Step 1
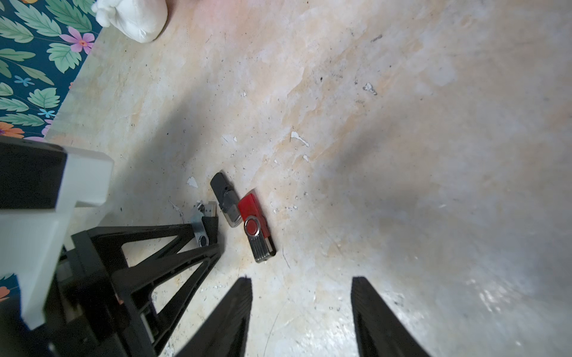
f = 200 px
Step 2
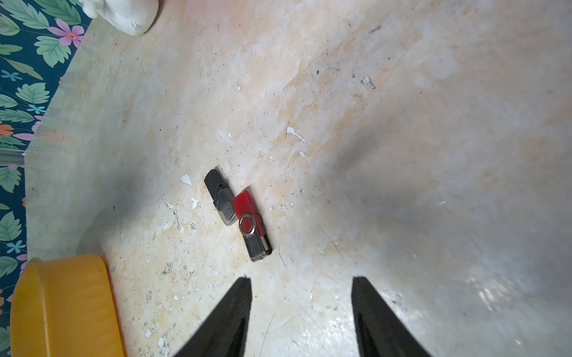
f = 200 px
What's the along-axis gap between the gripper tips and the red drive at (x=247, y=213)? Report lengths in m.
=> 0.079 m
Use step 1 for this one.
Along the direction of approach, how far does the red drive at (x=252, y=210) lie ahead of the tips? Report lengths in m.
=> 0.085 m
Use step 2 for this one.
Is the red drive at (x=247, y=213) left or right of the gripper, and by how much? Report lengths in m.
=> Left 0.043 m
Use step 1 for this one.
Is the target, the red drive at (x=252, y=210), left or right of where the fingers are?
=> Left
